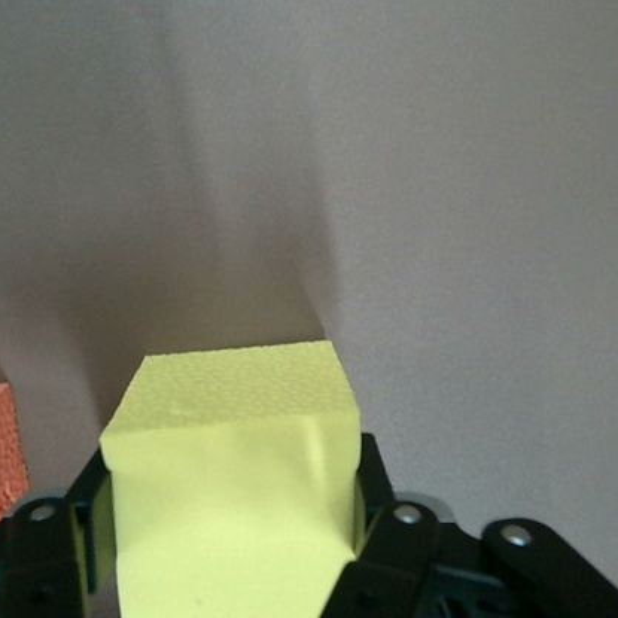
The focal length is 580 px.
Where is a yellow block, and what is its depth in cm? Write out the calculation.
Pixel: (231, 446)
Edges: (115, 497), (352, 476)
Span in the image = sqrt((352 - 115)^2 + (497 - 476)^2) = 238 px
Actual span ≈ 5.7 cm
Distance from the camera = focal length * actual span / span in the image = 580 * 5.7 / 238 = 13.9 cm
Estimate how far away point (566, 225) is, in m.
0.194
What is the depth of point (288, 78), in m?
0.175
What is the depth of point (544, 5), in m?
0.180
